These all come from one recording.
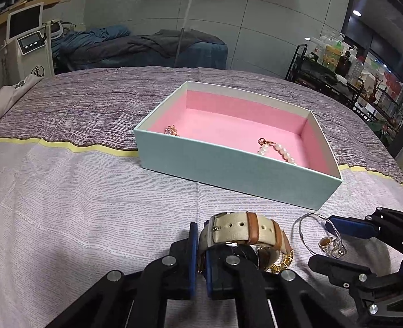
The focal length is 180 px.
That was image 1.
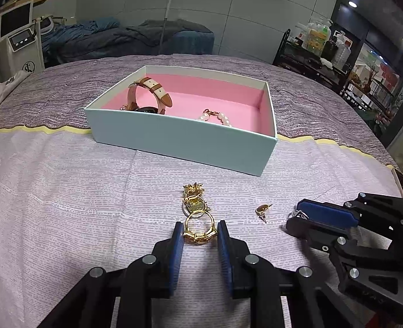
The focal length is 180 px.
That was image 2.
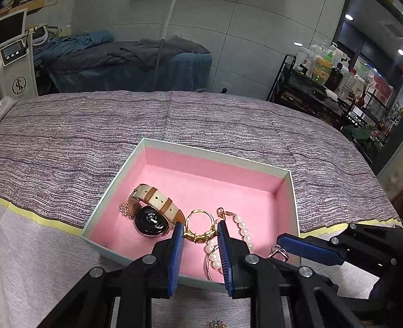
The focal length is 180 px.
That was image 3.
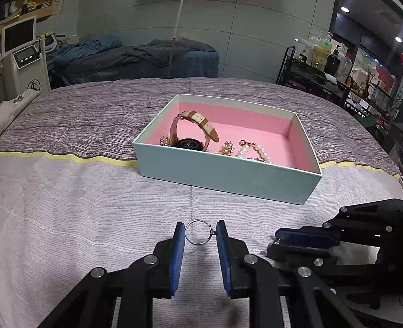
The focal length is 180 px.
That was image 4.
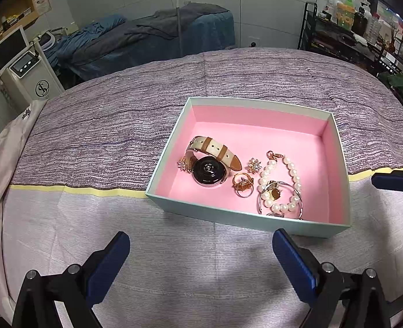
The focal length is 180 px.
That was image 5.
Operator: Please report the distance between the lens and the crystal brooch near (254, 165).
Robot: 0.207 metres
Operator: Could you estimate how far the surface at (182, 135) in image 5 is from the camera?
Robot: 0.232 metres
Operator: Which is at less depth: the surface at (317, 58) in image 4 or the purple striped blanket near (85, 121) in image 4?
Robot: the purple striped blanket near (85, 121) in image 4
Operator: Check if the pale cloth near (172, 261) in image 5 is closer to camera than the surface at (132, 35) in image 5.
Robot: yes
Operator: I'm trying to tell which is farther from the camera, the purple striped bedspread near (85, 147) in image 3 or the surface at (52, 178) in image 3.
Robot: the purple striped bedspread near (85, 147) in image 3
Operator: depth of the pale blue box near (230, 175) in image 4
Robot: 0.176 metres
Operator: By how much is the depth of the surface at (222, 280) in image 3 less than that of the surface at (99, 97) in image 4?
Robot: 0.231 metres
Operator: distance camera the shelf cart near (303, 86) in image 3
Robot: 0.654 metres
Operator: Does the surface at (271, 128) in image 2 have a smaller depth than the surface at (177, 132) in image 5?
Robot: yes
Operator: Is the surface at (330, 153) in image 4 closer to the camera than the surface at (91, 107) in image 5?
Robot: yes
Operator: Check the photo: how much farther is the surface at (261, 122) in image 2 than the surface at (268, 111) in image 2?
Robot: 0.044 metres
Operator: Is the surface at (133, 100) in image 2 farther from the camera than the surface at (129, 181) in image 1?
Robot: yes
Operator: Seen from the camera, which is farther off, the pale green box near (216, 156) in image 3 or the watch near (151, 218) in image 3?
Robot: the pale green box
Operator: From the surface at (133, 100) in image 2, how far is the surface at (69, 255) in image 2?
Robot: 0.200 metres
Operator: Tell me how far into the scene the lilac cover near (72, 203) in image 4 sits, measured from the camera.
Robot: 0.158 metres
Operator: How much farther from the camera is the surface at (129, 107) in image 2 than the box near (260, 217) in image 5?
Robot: 0.084 metres
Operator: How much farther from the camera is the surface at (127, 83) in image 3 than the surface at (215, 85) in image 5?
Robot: 0.509 metres
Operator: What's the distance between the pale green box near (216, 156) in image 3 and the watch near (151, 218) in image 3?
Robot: 0.109 metres
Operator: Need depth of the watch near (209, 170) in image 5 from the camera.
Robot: 0.215 metres
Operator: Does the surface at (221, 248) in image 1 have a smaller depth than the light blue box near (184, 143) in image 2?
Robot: yes
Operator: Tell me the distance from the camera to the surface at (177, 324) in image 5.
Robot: 0.124 metres
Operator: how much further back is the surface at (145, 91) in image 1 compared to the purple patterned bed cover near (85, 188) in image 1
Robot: 0.184 metres
